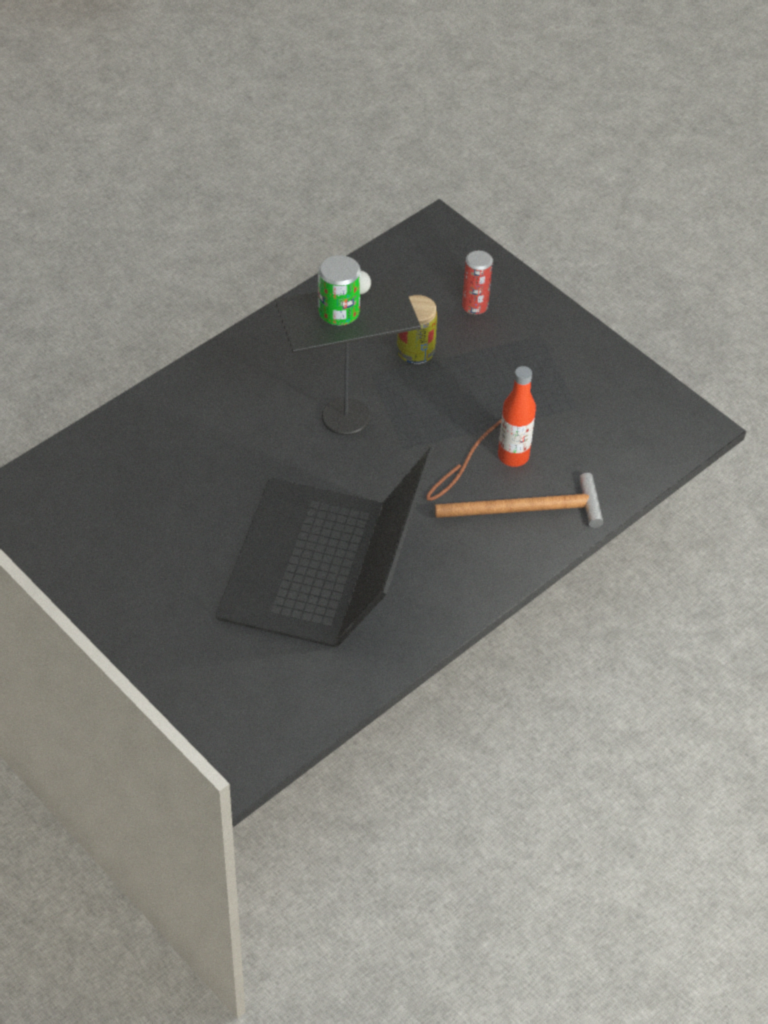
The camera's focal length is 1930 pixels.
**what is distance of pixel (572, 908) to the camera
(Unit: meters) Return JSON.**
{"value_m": 3.9}

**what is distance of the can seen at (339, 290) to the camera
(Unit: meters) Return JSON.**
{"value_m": 3.4}

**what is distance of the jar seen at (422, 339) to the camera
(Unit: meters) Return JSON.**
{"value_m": 3.8}

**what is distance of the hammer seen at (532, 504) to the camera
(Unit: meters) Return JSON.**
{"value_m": 3.6}

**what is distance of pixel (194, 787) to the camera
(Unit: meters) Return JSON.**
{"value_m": 3.1}

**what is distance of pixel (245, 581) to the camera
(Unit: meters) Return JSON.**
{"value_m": 3.5}

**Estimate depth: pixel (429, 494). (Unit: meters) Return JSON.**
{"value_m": 3.6}

